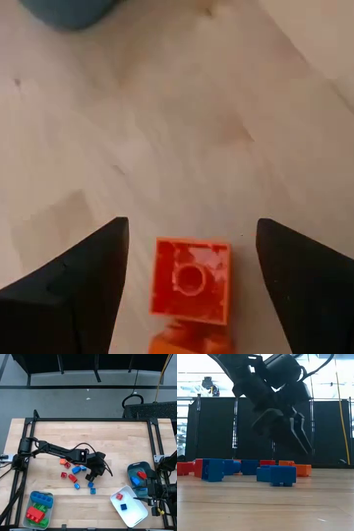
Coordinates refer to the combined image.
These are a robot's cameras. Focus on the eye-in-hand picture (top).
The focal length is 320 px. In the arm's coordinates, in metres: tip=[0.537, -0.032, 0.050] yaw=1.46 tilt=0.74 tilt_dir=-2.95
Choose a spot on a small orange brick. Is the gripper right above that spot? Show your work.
Small orange brick: pixel (190, 280)
Spot straight below the gripper: (206, 245)
Gap right in the image ~ -0.008 m
Gap up in the image ~ -0.014 m
Image right, in the arm's axes = (cos(yaw), sin(yaw)) = (cos(1.46), sin(1.46)) = (0.111, 0.994)
Image up, in the arm's axes = (-sin(yaw), cos(yaw)) = (-0.994, 0.111)
Move = gap right * image right + gap up * image up = -0.008 * (0.111, 0.994) + (-0.014) * (-0.994, 0.111) = (0.013, -0.010) m
New position = tip + move = (0.537, -0.032) + (0.013, -0.010) = (0.550, -0.042) m
Length of the move = sqrt(0.013**2 + (-0.010)**2) = 0.016 m
Lined up (within 0.02 m)? 0.016 < 0.02, so yes
